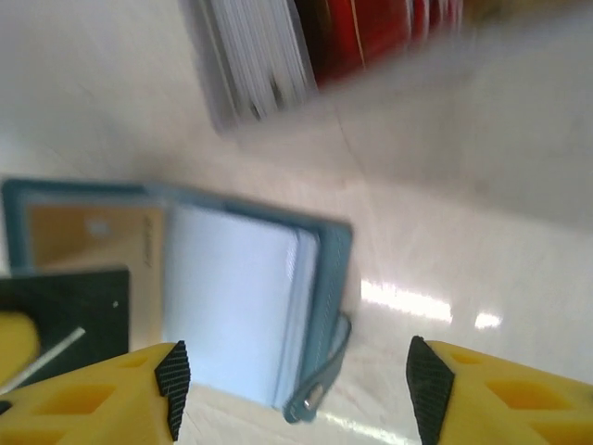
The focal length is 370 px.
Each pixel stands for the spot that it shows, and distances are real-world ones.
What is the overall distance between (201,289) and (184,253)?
1.9cm

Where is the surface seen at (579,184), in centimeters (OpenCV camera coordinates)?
(9.6, -1.3, 12.1)

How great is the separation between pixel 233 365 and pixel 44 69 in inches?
6.84

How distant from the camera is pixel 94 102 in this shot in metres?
0.173

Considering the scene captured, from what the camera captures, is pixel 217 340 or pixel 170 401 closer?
pixel 170 401

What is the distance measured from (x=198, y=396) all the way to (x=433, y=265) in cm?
15.2

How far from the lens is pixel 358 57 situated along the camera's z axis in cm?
8.9

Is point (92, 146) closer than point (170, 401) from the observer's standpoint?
No

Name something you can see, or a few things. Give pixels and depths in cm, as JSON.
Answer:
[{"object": "thin dark card", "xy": [67, 304], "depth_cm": 12.5}]

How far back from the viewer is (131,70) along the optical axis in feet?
0.532

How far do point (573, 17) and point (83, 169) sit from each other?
0.691ft

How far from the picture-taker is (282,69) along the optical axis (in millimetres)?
85

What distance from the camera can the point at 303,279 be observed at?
158 mm

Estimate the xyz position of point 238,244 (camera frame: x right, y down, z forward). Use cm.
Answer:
(-2.4, 0.9, 16.1)

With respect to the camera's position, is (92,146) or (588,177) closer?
(588,177)

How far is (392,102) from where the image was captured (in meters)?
0.132

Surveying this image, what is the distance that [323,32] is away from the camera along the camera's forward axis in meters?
0.094

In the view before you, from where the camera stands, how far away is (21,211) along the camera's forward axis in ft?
0.499
